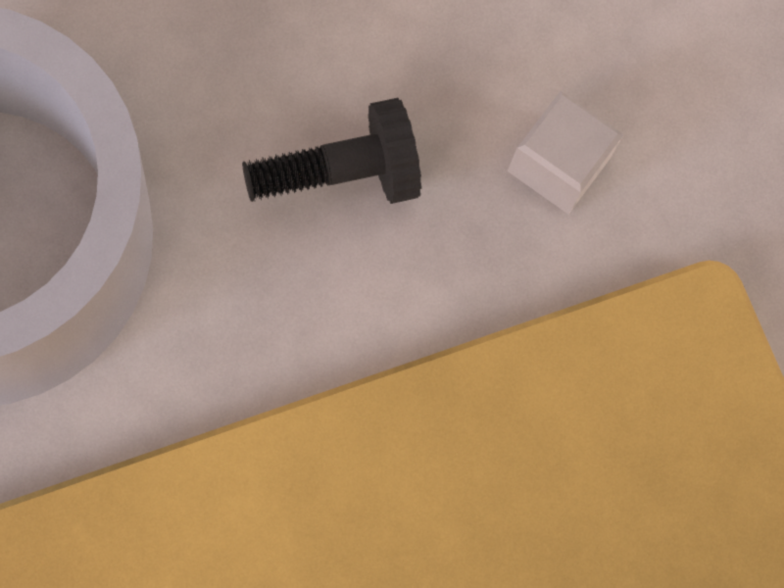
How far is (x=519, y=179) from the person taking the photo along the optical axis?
1.559 ft

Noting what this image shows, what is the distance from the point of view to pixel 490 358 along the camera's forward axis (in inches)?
17.68

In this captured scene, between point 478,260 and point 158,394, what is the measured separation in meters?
0.10

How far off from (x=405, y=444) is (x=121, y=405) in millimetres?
79

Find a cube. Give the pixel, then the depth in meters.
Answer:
(564, 152), 0.457 meters

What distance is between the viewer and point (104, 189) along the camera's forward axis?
0.42 m

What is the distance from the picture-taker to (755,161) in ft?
1.59

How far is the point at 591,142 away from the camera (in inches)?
18.04

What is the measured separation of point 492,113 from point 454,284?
5.4 centimetres

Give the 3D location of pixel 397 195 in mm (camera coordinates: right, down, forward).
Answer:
(2, -27, 456)

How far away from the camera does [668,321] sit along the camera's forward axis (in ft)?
1.50

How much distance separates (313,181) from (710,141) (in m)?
0.12

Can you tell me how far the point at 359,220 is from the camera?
47.0cm

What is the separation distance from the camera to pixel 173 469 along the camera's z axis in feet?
1.42

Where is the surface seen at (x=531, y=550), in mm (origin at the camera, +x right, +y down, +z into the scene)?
(37, 68, 435)

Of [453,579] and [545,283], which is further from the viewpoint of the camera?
[545,283]
